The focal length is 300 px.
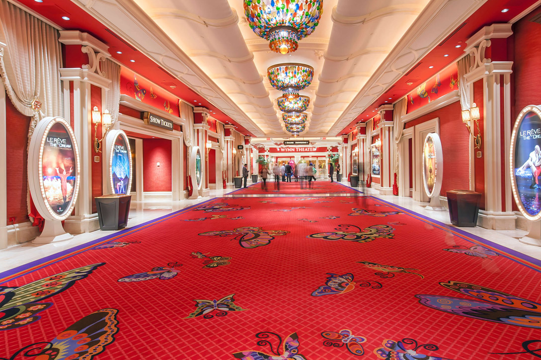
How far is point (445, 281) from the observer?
2676mm

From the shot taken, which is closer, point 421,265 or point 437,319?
point 437,319

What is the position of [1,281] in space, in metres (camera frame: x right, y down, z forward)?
(-2.57, 0.96, 3.17)

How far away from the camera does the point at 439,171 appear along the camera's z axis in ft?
19.0

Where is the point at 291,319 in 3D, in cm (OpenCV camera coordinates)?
(16, 96, 213)

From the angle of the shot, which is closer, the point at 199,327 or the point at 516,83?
the point at 199,327

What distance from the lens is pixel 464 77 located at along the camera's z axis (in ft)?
17.3

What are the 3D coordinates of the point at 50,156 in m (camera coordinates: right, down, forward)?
(-3.14, -0.36, 4.56)

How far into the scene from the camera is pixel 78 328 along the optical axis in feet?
7.09

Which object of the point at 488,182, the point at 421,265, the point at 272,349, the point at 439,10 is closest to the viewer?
the point at 272,349

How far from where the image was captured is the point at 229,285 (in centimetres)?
279

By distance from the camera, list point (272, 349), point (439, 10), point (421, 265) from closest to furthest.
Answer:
point (272, 349) → point (421, 265) → point (439, 10)

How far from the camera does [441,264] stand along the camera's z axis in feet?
10.2

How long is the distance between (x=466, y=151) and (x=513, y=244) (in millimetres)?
2913

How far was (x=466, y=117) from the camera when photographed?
5.19 metres

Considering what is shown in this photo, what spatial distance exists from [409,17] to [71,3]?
5.61 m

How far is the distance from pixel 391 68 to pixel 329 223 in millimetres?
4010

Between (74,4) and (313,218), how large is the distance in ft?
17.5

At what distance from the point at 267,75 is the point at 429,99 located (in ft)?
15.8

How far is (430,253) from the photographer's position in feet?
11.6

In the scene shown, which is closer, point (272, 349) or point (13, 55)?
point (272, 349)

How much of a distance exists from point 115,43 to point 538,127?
694 cm

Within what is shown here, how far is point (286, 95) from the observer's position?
33.2 feet
